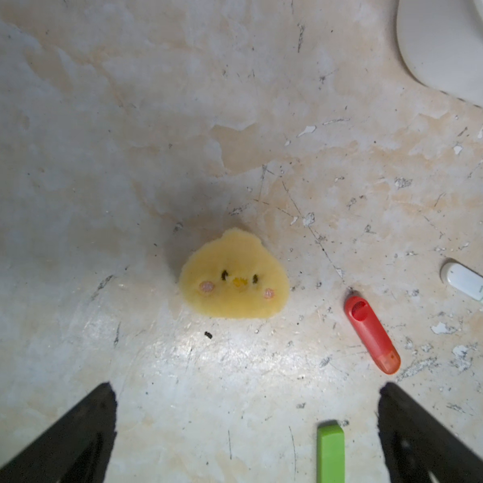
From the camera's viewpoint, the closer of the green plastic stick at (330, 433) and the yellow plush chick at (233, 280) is the yellow plush chick.
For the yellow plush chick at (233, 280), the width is 5.1 cm.
